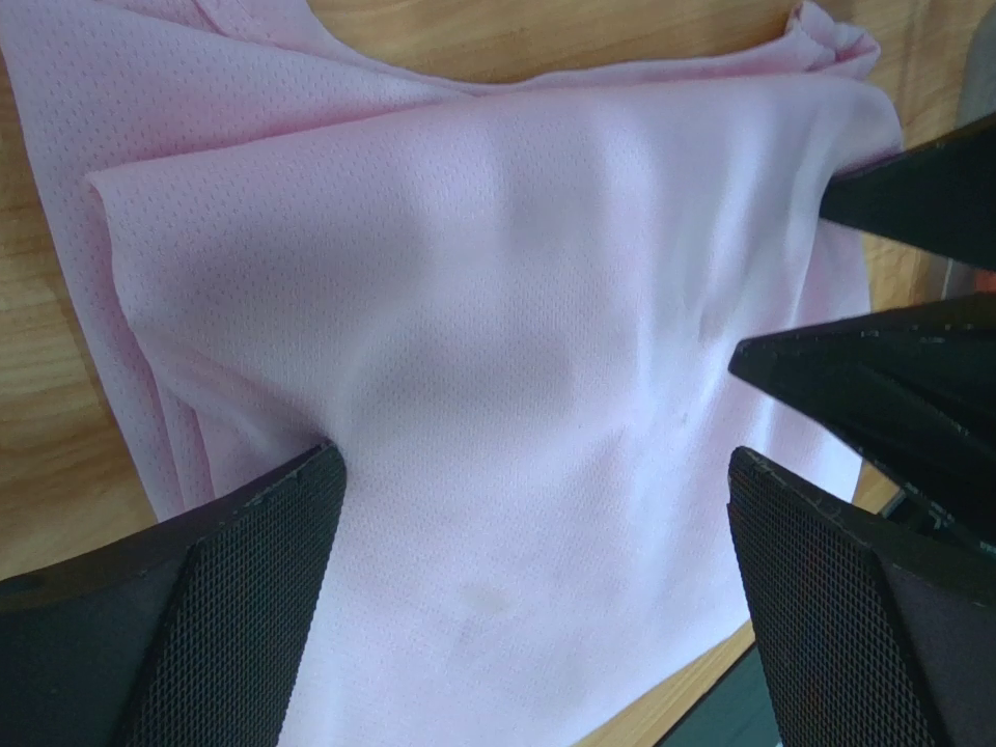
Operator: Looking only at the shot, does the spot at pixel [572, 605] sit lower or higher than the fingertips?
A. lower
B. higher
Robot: A
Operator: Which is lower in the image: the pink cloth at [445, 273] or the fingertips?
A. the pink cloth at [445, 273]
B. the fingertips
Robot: B
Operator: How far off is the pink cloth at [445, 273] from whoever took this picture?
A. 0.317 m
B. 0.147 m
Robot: B
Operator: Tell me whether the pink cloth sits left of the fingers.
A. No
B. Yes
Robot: B
